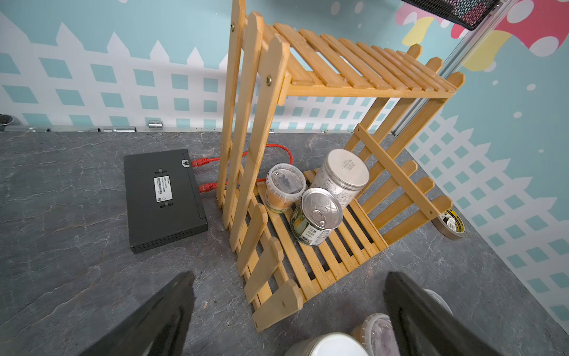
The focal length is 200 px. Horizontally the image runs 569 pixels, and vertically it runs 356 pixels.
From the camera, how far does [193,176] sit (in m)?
0.355

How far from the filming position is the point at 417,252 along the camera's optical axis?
1.460 feet

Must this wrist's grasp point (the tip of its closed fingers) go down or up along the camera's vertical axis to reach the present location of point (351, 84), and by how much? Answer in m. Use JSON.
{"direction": "up", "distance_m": 0.120}

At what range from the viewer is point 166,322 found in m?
0.083

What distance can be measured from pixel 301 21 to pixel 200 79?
0.237 metres

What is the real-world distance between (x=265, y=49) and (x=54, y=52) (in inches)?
15.56

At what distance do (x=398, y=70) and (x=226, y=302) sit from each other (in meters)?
0.362

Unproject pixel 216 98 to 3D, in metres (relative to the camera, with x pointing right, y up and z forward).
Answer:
(-0.164, 0.161, 0.462)

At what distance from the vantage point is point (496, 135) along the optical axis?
574 millimetres

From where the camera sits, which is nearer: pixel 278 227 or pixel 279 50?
pixel 279 50

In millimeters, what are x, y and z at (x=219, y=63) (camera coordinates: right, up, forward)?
(-139, 211, 409)

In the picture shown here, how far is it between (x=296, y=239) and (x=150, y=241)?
0.230 metres

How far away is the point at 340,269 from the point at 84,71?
540mm

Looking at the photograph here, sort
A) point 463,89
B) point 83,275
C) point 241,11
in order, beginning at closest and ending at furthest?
point 241,11
point 83,275
point 463,89

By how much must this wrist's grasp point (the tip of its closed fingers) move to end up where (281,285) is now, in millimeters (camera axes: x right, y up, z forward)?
(-5, -42, 79)

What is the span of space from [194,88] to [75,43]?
17.7 centimetres

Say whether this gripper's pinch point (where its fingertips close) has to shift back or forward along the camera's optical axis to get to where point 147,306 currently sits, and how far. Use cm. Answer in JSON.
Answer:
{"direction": "back", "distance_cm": 2.1}

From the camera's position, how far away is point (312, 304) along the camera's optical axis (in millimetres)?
312

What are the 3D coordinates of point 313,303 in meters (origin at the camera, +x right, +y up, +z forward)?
(0.041, -0.193, 0.312)

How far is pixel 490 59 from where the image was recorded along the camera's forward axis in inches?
22.57

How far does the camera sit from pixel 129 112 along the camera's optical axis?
0.410m

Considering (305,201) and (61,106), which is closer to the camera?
(305,201)

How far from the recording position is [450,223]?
52.5 cm

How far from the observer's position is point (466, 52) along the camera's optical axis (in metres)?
0.608

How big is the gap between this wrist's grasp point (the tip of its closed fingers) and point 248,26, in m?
0.164

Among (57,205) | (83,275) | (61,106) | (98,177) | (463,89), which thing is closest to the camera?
(83,275)
